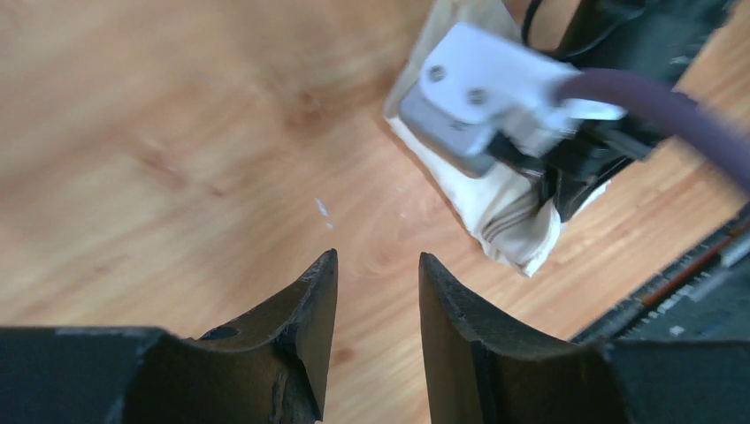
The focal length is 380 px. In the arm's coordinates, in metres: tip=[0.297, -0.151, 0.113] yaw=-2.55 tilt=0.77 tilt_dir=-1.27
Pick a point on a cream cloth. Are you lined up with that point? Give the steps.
Cream cloth: pixel (514, 227)
Going straight down, the gripper lands at: (334, 215)
Gap right in the picture ≈ 0.127 m
Gap up in the picture ≈ -0.010 m
Picture right, in the arm's axes = (cos(yaw), sin(yaw)) = (cos(-2.55), sin(-2.55)) = (-0.830, -0.558)
Picture up, in the arm's axes = (-sin(yaw), cos(yaw)) = (0.558, -0.830)
Move = gap right × picture right + gap up × picture up = 0.127 × (-0.830, -0.558) + (-0.010) × (0.558, -0.830) = (-0.111, -0.063) m
Goal = tip + move = (0.297, -0.151) + (-0.111, -0.063) = (0.186, -0.214) m
Length of the move = √((-0.111)² + (-0.063)²) = 0.128 m
Lined up (within 0.02 m)? 0.128 ≥ 0.02, so no
